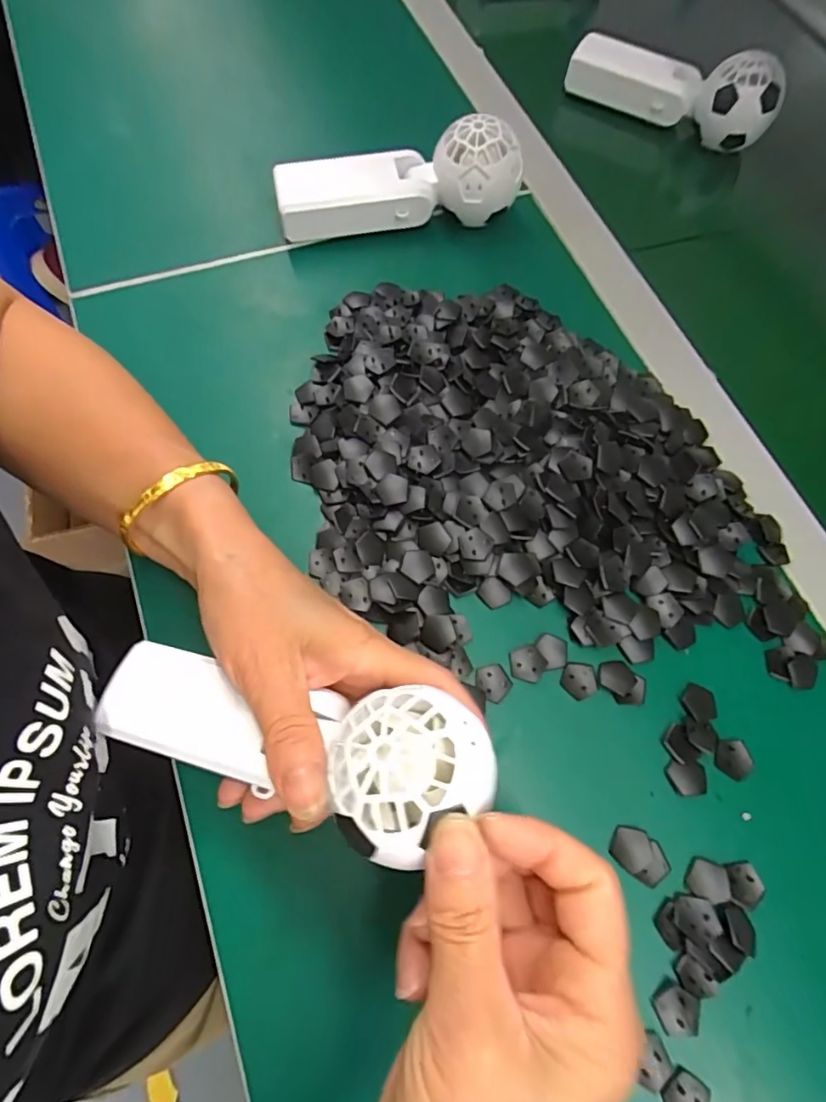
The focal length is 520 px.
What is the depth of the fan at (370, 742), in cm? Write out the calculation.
Opposite edges: (131, 647), (483, 813)
Actual size ≈ 15.5 cm
Apparent size = √((483 − 131)² + (813 − 647)²) = 389 px
Distance from the camera = focal length × actual size / apparent size = 520 × 15.5 / 389 = 20.7 cm
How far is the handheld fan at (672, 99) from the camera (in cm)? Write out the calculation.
Opposite edges: (563, 82), (781, 106)
Actual size ≈ 18.8 cm
Apparent size = √((781 − 563)² + (106 − 82)²) = 219 px
Distance from the camera = focal length × actual size / apparent size = 520 × 18.8 / 219 = 44.6 cm
